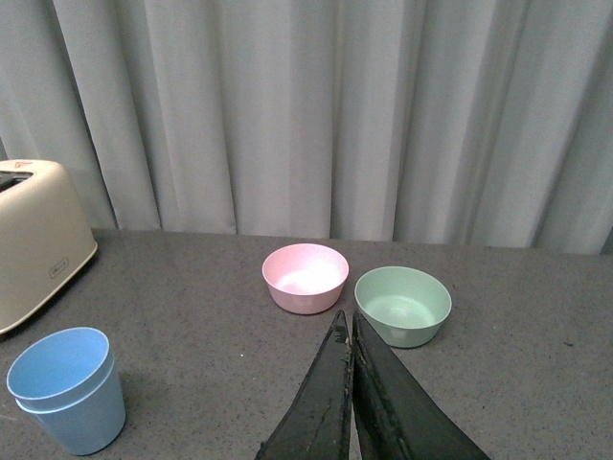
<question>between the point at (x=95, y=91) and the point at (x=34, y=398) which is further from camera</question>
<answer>The point at (x=95, y=91).</answer>
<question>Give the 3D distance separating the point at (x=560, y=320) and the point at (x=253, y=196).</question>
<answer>49.3 cm.</answer>
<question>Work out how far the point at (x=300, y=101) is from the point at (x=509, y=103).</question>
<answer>32.7 cm.</answer>
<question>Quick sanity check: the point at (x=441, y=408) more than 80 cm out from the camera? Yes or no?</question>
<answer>No.</answer>
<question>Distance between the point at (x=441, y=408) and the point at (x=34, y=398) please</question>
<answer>36.5 cm.</answer>
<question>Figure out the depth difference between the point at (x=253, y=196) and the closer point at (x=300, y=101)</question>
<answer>10.8 cm.</answer>
